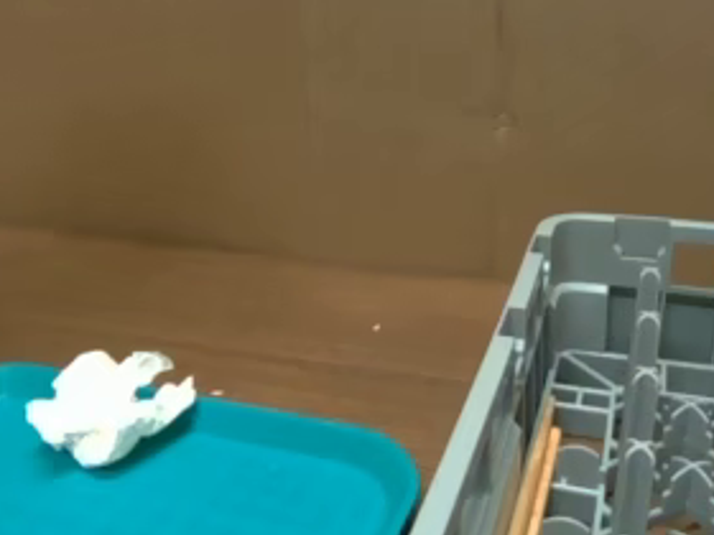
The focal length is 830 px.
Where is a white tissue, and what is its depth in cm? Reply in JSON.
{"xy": [93, 421], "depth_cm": 41.8}
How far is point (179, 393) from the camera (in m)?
0.45
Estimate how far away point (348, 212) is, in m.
0.66
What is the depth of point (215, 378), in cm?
51.5
